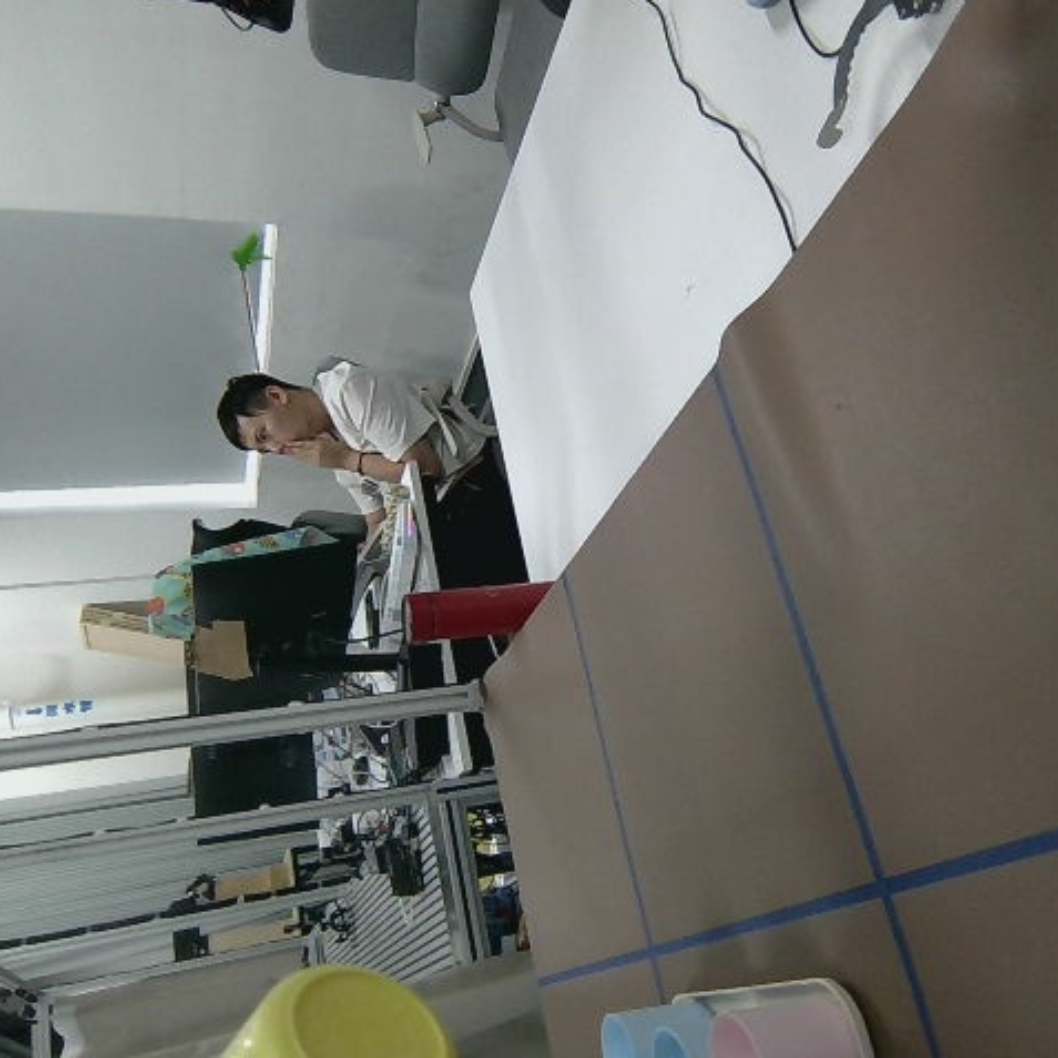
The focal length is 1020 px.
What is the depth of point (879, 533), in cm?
63.3
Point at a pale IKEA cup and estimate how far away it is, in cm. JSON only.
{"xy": [792, 1025], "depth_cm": 66.1}
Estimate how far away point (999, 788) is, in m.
0.55
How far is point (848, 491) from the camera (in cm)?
65.8
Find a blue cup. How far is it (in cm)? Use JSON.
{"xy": [679, 1025], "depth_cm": 75.5}
